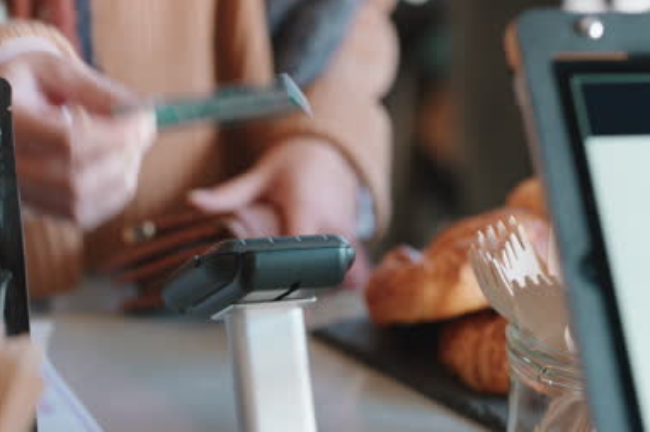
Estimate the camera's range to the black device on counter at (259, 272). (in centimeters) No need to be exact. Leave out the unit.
69
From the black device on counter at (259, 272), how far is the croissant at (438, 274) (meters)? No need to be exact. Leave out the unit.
0.21
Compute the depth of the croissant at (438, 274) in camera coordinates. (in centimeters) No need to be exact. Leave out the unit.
87
